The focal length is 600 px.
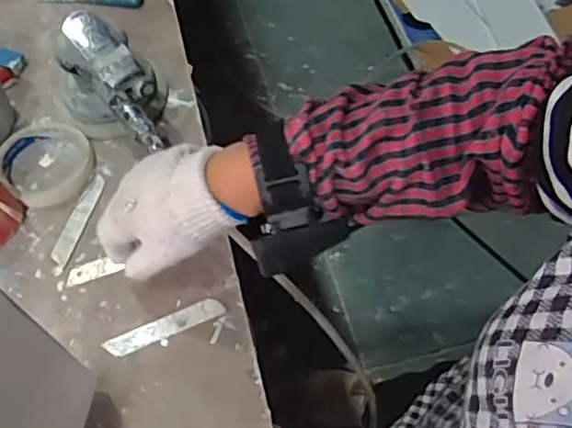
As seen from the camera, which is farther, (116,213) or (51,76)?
(51,76)

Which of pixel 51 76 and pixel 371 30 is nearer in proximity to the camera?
pixel 51 76

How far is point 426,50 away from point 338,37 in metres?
0.431

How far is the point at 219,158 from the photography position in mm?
439

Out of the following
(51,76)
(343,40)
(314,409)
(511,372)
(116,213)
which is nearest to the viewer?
(511,372)

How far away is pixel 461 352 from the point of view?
4.291 feet

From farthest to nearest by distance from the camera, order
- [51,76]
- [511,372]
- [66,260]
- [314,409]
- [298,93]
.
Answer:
[298,93]
[314,409]
[51,76]
[66,260]
[511,372]

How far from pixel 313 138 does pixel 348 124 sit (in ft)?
0.088

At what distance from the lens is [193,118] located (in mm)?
629

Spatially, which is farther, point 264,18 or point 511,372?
point 264,18

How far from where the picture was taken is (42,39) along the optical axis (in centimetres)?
70.3

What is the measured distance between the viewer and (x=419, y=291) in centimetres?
141.6

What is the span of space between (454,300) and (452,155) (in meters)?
1.081

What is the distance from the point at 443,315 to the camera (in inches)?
55.67

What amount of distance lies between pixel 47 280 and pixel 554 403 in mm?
436

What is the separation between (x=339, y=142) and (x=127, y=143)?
293 millimetres

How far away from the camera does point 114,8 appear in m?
0.730

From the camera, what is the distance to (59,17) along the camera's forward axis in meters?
0.712

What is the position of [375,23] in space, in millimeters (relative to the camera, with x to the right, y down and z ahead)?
(302, -642, 2032)

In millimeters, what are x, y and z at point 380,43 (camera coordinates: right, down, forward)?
(303, -548, 1938)

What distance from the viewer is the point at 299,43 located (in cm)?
193.1

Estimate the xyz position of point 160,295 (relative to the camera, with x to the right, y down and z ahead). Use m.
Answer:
(-0.109, 0.070, 0.522)

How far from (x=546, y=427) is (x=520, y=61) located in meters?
0.235
